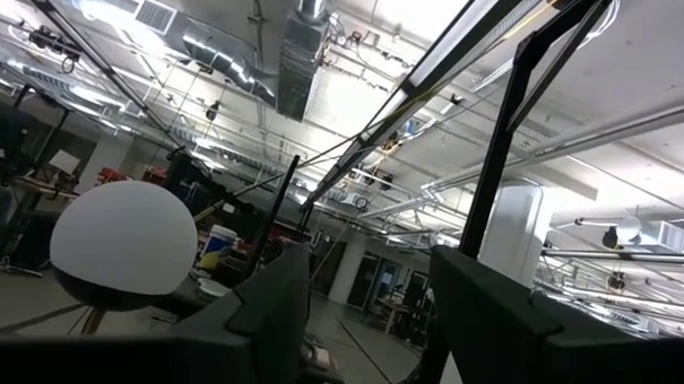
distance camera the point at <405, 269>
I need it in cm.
Its depth is about 545.7 centimeters.

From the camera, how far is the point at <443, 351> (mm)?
Roughly 799 millimeters.

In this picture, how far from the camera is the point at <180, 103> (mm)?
About 5080 millimeters from the camera.

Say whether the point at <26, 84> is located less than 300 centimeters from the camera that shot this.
Nope

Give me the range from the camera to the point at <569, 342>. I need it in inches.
It's 2.1 inches away.

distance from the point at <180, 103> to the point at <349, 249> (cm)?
Just about 318.7 centimeters.

